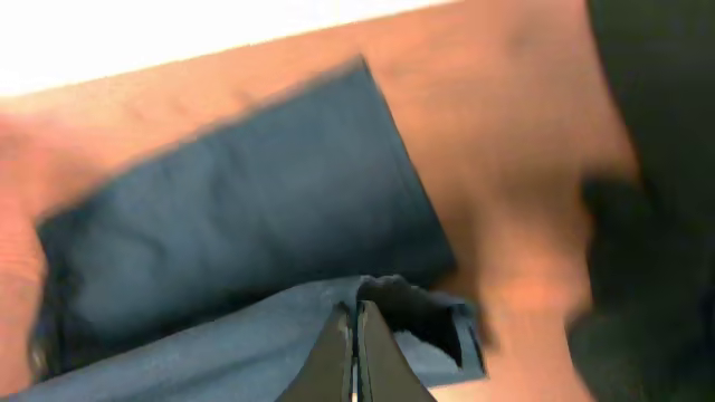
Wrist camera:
What depth does the camera see the point at (330, 181) at?
39.3 cm.

Tell which is farther away: the point at (523, 206) or the point at (123, 231).
The point at (123, 231).

quick check: the point at (530, 377) or the point at (89, 16) closer to cam?
The point at (530, 377).

Is the point at (156, 136) less than 82 cm from the camera?
Yes.

